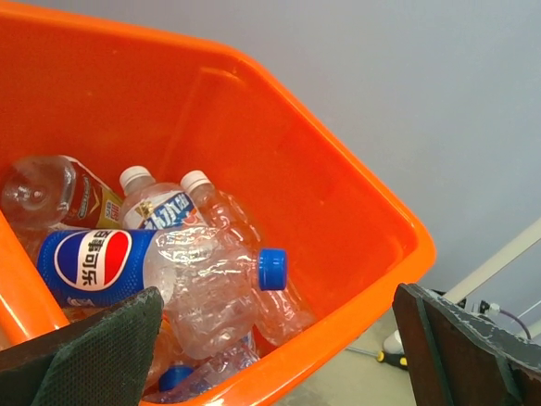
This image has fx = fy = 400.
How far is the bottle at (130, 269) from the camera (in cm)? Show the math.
Actual size ≈ 16.0 cm
Endpoints: (43, 241), (256, 310)
Size in pixels = sqrt((256 - 43)^2 + (310 - 241)^2) = 224 px
Distance = focal length * actual size / size in pixels = 400 * 16.0 / 224 = 28.6 cm
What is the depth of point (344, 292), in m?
0.386
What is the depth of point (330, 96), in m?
0.606
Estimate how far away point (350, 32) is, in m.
0.550
